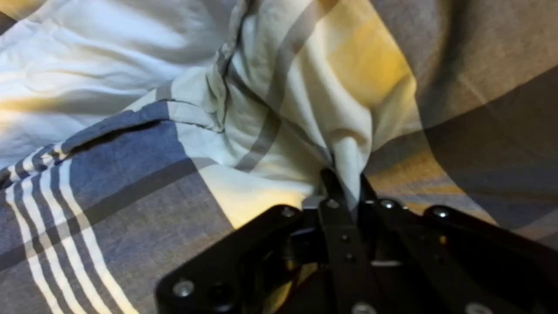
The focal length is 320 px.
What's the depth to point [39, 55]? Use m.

0.193

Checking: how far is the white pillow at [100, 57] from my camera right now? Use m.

0.191

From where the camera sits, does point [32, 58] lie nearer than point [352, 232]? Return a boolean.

false

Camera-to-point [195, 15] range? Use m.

0.188

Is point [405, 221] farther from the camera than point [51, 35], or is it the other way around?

point [51, 35]

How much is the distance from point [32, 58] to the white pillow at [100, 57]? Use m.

0.042

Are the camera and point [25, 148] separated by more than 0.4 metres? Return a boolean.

false

